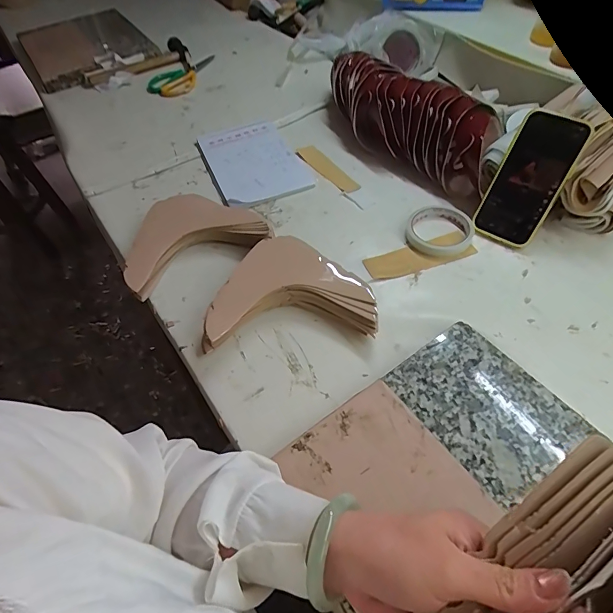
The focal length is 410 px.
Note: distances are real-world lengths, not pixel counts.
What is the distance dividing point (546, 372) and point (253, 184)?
19.23 inches

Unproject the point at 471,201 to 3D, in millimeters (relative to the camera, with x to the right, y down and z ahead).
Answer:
(254, -162, 638)

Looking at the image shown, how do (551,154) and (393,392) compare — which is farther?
(551,154)

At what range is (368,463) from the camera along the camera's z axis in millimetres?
383

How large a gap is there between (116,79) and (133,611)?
1043 mm

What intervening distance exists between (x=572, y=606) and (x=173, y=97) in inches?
39.72

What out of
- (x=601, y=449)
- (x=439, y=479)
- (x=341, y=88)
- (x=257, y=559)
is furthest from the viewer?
(x=341, y=88)

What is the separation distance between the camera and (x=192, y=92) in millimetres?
908

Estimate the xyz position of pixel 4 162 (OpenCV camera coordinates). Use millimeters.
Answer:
(-1445, -686, 1945)

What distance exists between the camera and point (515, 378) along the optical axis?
427 millimetres

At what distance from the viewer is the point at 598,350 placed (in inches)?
18.48

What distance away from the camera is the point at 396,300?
1.717 feet

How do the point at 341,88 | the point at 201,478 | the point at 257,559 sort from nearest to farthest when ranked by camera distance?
the point at 257,559, the point at 201,478, the point at 341,88

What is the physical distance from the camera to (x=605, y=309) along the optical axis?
500 mm

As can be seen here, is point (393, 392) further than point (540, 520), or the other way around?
point (393, 392)

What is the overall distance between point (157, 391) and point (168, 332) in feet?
2.712

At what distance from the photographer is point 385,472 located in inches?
14.85

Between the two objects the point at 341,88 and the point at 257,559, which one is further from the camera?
the point at 341,88

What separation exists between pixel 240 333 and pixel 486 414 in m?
0.290

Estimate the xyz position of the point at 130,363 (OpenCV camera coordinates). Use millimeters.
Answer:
(-582, 189, 1352)

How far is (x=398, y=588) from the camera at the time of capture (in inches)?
8.83

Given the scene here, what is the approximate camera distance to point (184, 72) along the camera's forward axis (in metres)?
0.902

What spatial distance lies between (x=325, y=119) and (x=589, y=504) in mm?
715
